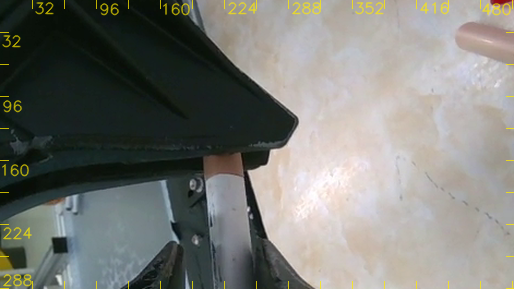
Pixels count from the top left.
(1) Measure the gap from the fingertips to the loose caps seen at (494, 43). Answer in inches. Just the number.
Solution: 5.8
